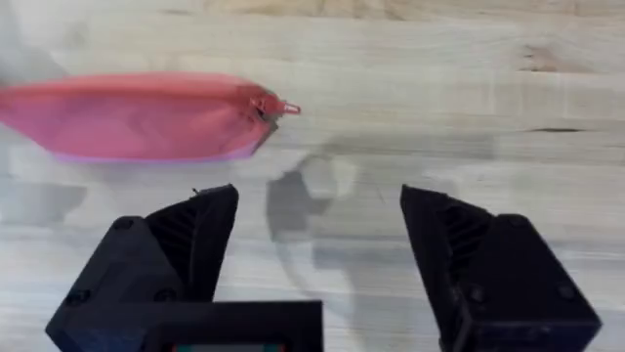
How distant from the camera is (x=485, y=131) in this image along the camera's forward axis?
1.191ft

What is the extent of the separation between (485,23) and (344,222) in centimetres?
24.7

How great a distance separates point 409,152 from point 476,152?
2.64 inches

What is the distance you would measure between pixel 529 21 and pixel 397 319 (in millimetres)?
331

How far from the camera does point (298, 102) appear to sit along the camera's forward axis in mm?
367

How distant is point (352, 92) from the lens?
1.199 ft

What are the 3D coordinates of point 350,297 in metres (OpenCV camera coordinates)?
(0.034, 0.130, 0.368)

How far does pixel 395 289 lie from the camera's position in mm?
367

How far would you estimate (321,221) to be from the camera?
0.367 meters

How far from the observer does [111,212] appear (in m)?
0.371

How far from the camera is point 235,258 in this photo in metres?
0.369

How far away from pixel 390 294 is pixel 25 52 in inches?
17.89

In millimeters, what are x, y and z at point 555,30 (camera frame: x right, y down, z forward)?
(240, -142, 360)

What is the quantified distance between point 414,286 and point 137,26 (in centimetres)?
39.3

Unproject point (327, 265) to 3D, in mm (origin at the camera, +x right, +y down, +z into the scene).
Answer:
(11, 97, 368)

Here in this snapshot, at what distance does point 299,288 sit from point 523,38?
342 mm

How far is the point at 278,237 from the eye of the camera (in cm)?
36.8

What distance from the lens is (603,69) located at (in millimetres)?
360
